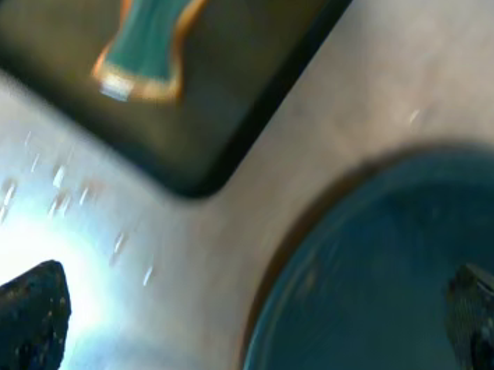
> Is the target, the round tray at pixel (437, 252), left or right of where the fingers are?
Right
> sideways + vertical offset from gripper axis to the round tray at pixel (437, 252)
Right by 14.2 cm, then down by 17.4 cm
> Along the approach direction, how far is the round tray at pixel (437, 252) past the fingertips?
Approx. 20.6 cm
